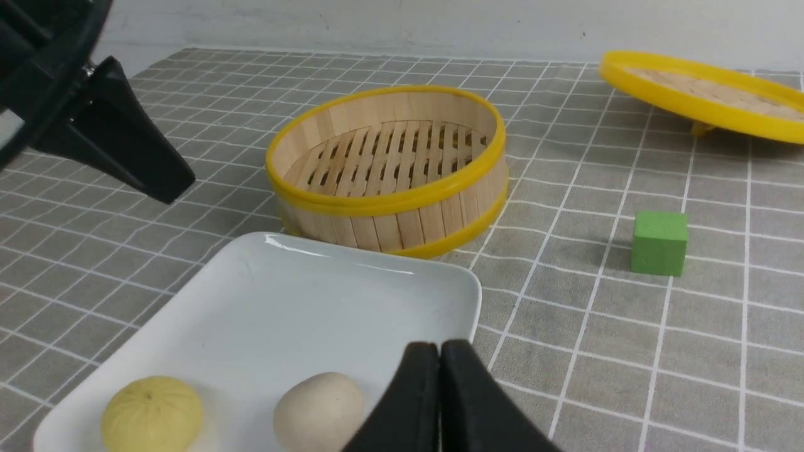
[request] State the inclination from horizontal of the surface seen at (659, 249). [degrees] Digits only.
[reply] 90
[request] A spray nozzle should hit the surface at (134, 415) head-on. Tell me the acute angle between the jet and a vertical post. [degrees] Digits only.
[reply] 16
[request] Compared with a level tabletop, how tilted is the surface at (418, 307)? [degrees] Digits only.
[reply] 5
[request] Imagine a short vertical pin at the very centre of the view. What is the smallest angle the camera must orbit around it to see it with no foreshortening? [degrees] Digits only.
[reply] 35
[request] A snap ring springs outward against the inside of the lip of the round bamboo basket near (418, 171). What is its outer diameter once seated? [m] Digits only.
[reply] 0.210
